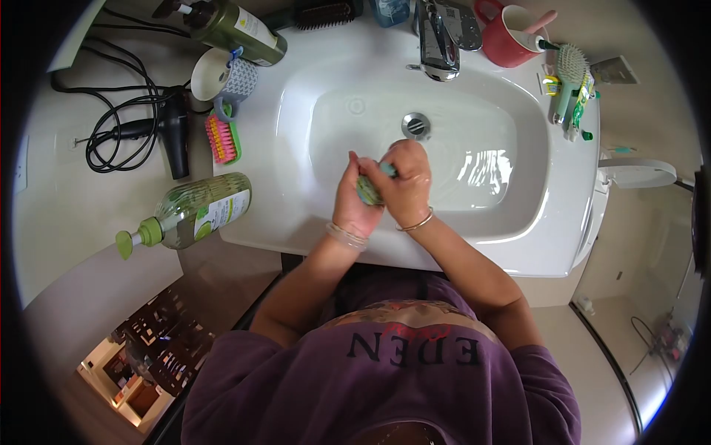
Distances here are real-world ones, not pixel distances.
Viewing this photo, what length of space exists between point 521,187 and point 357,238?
33.3cm

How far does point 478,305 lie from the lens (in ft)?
0.908

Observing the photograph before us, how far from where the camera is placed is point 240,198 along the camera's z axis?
13.93 inches

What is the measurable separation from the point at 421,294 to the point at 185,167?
0.543 m

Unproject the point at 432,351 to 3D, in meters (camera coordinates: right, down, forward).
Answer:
(0.068, 0.123, 0.186)

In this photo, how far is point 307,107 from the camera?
1.305ft

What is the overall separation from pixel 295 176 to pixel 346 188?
0.481 ft

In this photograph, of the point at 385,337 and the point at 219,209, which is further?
the point at 219,209

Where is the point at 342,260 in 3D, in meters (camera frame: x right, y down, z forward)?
(-0.028, 0.054, 0.323)

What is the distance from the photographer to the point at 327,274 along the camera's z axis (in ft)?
1.051

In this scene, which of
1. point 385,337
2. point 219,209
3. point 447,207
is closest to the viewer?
point 385,337

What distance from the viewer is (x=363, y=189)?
0.329 meters

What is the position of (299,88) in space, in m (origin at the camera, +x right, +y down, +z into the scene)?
(-0.115, -0.249, 0.359)

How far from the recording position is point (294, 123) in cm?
38.7

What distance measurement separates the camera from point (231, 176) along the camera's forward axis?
0.370 m

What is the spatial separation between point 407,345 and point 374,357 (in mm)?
42

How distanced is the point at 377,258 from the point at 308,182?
204 mm

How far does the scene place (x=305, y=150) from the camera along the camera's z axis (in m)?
0.430

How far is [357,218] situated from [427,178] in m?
0.113

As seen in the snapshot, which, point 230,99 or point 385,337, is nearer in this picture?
point 385,337

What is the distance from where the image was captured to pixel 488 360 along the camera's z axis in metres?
0.159

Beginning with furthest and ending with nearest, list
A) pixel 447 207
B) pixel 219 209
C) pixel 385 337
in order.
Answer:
1. pixel 447 207
2. pixel 219 209
3. pixel 385 337
